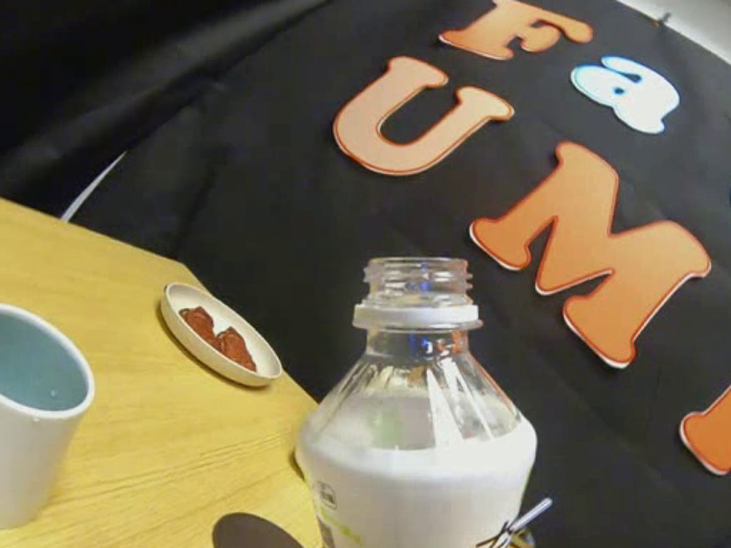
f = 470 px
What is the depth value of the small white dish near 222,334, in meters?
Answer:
0.530
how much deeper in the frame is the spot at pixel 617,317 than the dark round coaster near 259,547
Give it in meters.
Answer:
0.391
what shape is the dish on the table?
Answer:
round and shallow
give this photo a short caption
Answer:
open bottle by a wooden table
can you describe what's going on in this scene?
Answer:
an open clear plastic bottle with white contents or a white wrap is up close in front of the camera. behind it is a light wooden table with a cup and a small dish holding two reddish-brown things. big cut-out letters, mostly orange, are stuck on a black backdrop.
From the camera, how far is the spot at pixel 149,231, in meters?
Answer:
0.857
